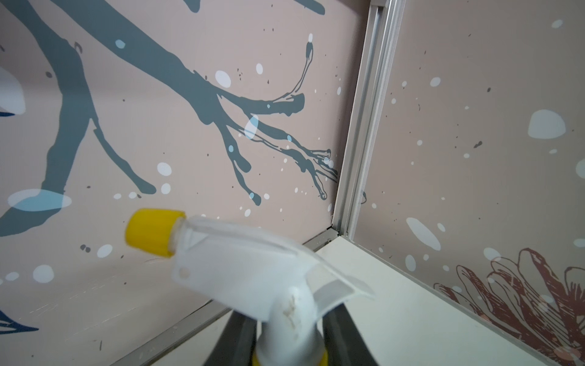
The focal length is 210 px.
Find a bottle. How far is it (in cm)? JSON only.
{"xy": [240, 264], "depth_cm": 6.7}
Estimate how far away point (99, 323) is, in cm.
20.2
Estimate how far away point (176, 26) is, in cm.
19.1
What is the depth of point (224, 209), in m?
0.28
